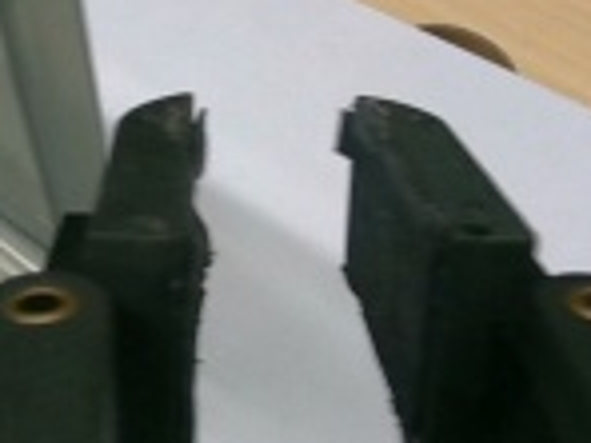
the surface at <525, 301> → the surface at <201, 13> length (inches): 9.5
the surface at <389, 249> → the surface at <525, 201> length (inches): 7.3
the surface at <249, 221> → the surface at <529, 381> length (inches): 7.0
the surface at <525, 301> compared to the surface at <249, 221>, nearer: surface at <525, 301>
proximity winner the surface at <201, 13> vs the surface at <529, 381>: surface at <529, 381>
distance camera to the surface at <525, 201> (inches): 10.4
